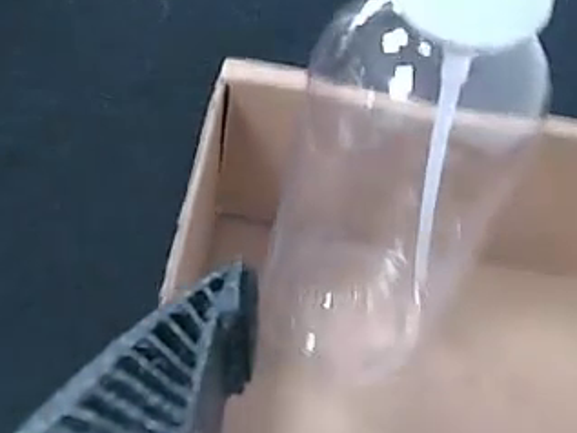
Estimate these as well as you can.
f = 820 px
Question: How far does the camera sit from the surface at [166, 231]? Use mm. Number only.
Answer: 244

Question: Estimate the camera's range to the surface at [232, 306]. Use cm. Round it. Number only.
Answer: 12

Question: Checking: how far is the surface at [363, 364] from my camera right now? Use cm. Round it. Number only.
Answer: 22

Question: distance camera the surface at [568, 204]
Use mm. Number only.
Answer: 225

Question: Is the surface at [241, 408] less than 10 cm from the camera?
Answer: no

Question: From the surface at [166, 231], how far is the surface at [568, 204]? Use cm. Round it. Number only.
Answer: 12

